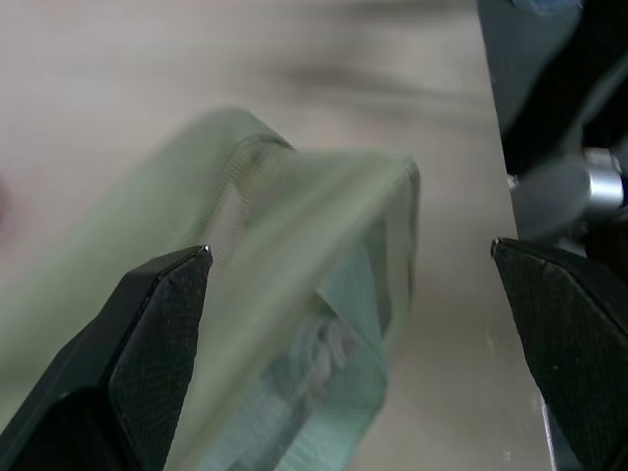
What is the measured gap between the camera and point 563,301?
7.5cm

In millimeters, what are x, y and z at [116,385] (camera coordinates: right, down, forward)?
(-28, 21, 58)

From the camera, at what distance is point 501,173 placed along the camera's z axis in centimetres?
30.6

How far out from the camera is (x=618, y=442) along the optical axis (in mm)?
61

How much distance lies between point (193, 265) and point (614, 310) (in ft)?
0.262

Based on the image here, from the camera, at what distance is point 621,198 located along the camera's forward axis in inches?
15.65

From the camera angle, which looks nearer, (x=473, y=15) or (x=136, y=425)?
(x=136, y=425)

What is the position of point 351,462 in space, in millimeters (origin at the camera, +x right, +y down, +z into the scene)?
(19, 115, 207)

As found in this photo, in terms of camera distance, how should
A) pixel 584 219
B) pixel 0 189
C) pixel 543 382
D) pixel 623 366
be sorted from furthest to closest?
pixel 584 219 → pixel 0 189 → pixel 543 382 → pixel 623 366

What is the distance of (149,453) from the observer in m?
0.066

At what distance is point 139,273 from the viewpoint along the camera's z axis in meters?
0.077

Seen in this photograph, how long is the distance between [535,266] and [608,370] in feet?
0.087

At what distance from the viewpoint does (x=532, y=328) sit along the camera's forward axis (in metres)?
0.086

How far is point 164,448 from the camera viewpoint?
0.071 meters

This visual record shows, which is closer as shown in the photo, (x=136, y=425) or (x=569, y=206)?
(x=136, y=425)

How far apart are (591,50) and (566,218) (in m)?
0.596

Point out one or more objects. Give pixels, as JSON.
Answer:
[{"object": "pouch", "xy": [297, 328]}]
